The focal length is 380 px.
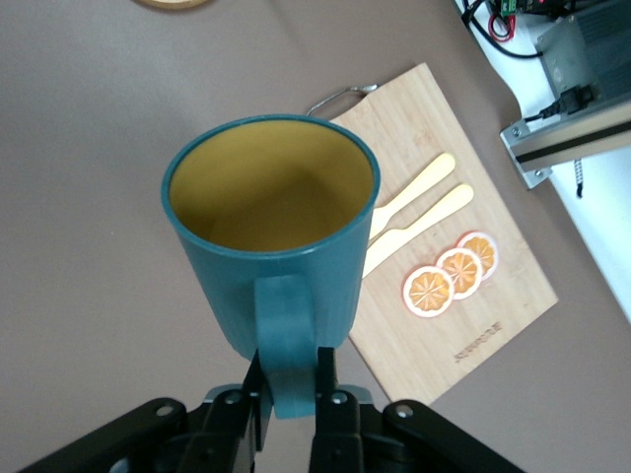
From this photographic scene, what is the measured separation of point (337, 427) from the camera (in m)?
0.101

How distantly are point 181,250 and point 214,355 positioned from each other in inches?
4.44

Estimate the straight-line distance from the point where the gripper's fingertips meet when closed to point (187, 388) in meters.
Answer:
0.270

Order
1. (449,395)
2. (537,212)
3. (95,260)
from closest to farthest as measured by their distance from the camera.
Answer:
(95,260)
(449,395)
(537,212)

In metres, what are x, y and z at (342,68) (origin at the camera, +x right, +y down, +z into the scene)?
(0.027, -0.195, 0.430)

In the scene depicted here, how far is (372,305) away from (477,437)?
216 millimetres

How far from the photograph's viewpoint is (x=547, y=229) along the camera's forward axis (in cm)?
48.3

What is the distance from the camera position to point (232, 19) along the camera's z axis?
405mm

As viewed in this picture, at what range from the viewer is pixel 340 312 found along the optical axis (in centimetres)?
16.0

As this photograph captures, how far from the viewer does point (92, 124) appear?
0.373m

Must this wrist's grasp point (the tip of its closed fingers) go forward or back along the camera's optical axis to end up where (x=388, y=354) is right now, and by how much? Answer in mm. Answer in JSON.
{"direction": "forward", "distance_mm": 254}

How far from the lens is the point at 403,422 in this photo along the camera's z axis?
0.105 m

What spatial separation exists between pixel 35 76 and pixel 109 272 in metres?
0.200

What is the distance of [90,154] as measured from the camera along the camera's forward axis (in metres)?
0.372

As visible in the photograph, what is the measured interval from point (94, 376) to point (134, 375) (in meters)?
0.037

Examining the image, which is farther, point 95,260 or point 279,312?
point 95,260

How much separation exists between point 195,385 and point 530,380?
0.400 meters

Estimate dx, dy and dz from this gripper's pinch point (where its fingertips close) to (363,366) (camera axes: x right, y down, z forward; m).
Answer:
(0.061, 0.079, 0.265)

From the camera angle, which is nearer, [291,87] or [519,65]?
[291,87]

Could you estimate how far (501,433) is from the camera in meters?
0.462

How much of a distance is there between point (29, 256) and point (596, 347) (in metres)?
0.665

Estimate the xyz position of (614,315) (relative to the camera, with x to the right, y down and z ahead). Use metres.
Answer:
(0.394, 0.100, 0.503)

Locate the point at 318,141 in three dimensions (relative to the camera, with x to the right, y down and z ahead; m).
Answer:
(0.000, -0.044, 0.170)

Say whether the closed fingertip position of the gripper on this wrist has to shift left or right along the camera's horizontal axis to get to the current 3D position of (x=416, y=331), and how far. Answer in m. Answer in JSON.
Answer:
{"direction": "right", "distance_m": 0.119}

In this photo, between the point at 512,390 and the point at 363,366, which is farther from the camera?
the point at 512,390

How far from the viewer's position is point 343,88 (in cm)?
42.9

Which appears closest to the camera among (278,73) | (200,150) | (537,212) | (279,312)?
(279,312)
